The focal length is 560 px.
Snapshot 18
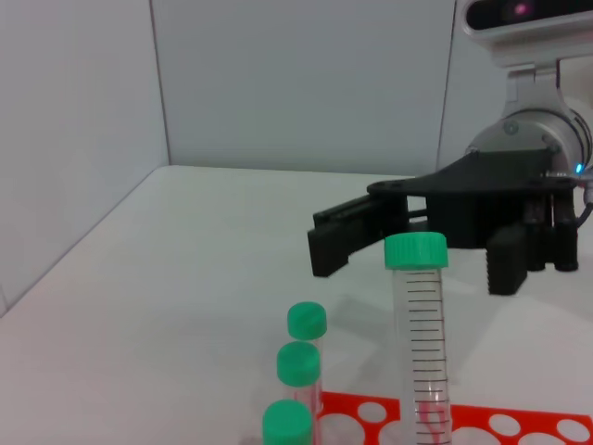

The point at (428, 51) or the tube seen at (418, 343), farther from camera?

point at (428, 51)

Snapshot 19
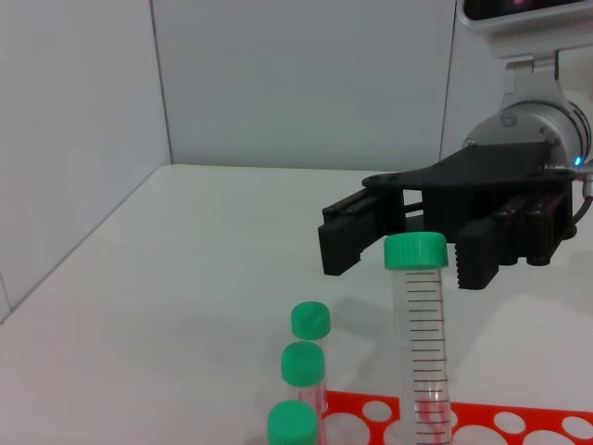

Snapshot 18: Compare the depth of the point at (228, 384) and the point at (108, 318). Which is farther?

point at (108, 318)

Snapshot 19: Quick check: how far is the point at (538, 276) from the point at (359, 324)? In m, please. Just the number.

0.186

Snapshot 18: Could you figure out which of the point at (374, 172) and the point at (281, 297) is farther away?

point at (374, 172)

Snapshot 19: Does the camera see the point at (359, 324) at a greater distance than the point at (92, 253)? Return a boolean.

false

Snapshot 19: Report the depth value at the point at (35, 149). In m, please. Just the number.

0.506

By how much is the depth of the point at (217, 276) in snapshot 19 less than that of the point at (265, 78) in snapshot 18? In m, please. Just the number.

0.203

